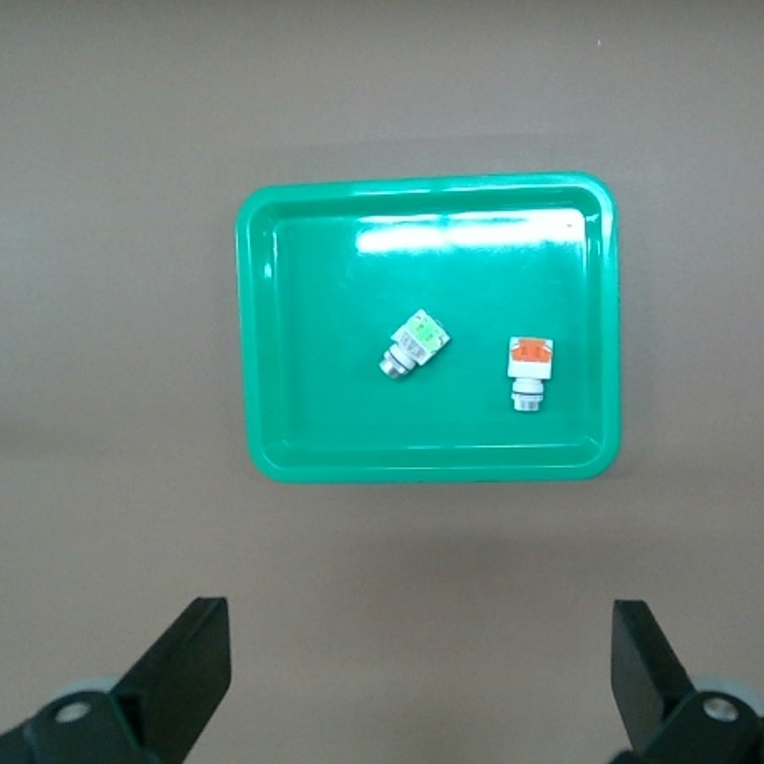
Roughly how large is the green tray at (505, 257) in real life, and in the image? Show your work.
Real span ≈ 33.0 cm
Opposite edges: (243, 340), (617, 323)
Apparent span = √((617 - 243)² + (340 - 323)²) = 374 px
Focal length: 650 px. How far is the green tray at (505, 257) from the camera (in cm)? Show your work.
Distance from the camera = focal length · real span / apparent span = 650 · 33.0 / 374 = 57.4 cm
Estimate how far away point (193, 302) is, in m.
0.61
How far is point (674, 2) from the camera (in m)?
0.56
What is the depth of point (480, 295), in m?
0.59
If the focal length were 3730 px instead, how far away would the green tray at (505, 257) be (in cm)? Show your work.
Distance from the camera = focal length · real span / apparent span = 3730 · 33.0 / 374 = 329.1 cm
